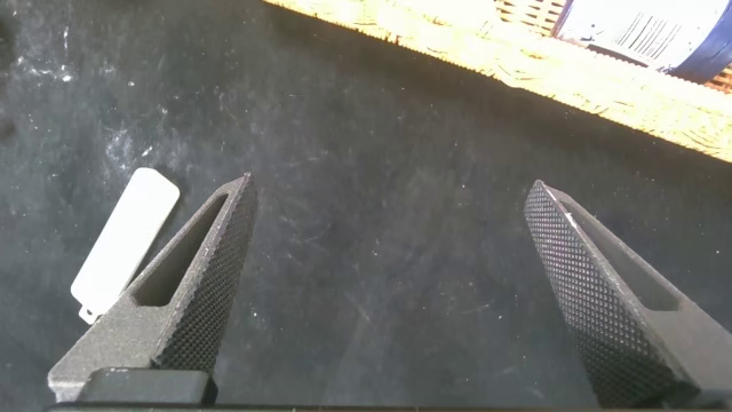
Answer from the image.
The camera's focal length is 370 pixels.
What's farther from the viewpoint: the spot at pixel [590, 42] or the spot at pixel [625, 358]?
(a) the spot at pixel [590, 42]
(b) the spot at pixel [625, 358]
(a) the spot at pixel [590, 42]
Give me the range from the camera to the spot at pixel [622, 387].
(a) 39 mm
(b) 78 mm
(b) 78 mm
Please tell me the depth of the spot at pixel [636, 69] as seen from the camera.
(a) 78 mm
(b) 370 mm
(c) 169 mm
(c) 169 mm
